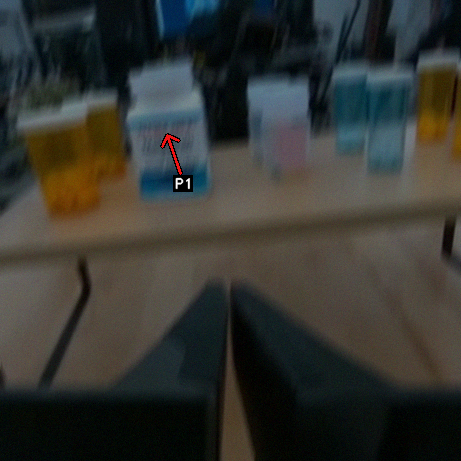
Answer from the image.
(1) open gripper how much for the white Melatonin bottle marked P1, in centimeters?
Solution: 4.8
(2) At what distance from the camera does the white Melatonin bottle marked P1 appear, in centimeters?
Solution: 26.1
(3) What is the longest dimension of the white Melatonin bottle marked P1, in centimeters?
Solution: 8.4
